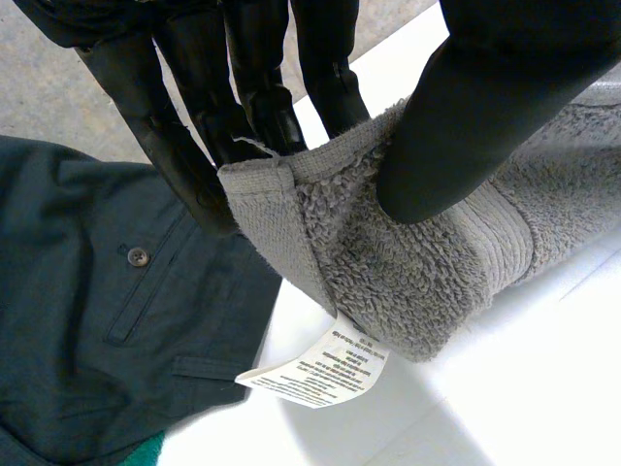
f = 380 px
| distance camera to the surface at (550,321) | 0.20 m |
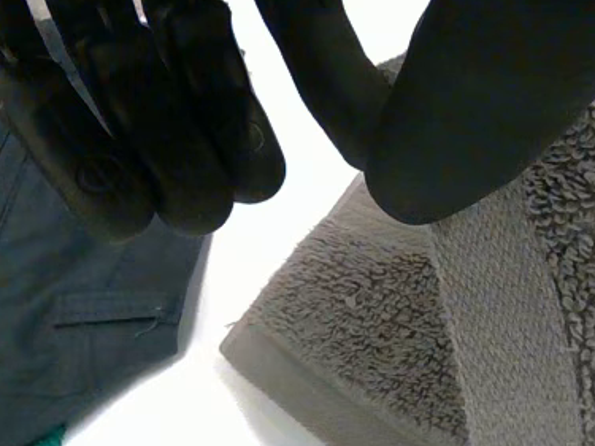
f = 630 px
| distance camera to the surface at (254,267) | 0.25 m |
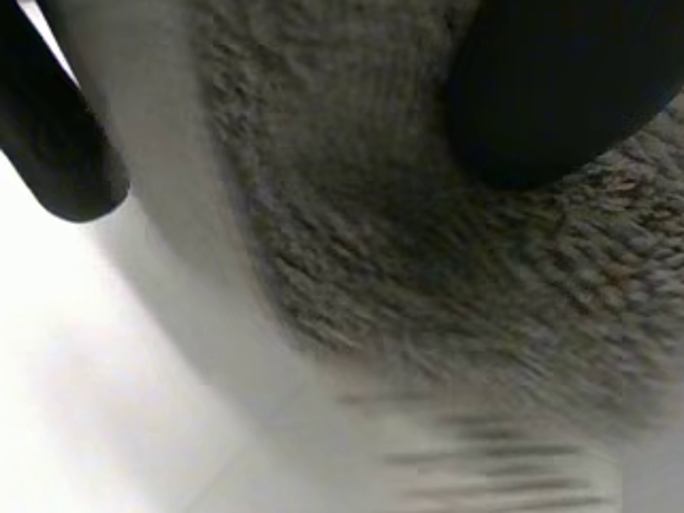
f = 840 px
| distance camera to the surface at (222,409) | 0.17 m |
